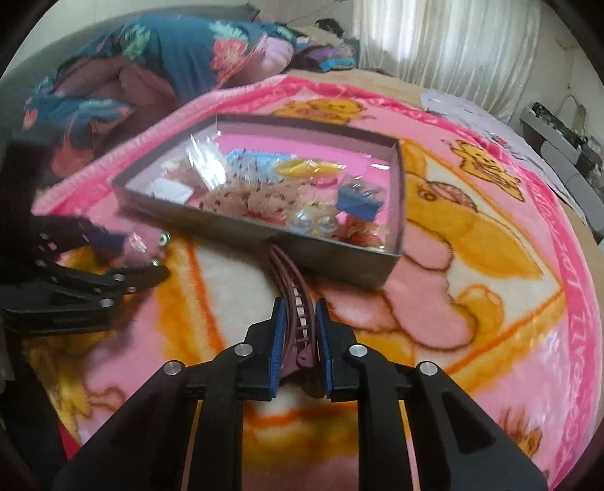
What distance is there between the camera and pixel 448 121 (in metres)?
0.484

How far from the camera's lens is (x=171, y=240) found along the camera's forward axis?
187mm

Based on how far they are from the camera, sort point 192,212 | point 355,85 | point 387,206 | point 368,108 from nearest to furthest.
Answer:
point 192,212, point 387,206, point 368,108, point 355,85

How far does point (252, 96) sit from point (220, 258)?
509 millimetres

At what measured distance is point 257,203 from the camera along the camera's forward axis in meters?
0.177

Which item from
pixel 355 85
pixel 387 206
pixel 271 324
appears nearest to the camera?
pixel 271 324

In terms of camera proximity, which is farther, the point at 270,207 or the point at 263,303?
the point at 270,207

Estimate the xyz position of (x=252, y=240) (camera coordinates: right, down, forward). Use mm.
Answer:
(-34, -6, 166)

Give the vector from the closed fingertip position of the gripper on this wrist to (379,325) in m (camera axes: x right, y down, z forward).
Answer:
(0.055, 0.018, 0.021)

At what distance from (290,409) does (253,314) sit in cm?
6.7

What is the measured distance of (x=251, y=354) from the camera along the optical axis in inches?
3.01

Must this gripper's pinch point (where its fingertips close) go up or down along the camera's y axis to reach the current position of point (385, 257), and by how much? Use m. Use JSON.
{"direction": "up", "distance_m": 0.031}

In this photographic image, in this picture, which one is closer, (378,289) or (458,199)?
(378,289)

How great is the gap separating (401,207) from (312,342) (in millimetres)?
133

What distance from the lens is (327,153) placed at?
0.300 metres

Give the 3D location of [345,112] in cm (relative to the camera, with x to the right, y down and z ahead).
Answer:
(10.1, -29.7, 43.9)

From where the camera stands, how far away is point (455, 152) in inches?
14.27

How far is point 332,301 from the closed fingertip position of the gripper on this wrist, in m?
0.038

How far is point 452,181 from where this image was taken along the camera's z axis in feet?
0.937

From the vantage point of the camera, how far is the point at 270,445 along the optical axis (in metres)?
0.092

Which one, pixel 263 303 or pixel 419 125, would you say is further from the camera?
pixel 419 125

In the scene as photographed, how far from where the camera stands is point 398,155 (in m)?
0.249

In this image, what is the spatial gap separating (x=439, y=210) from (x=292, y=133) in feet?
0.768

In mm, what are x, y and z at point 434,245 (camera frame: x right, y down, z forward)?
(134, -3, 202)

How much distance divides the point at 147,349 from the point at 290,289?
10.7 centimetres

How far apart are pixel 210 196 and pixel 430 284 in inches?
7.90

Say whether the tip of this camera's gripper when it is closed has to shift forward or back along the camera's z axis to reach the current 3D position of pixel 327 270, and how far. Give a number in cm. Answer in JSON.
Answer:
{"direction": "forward", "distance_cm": 3.5}
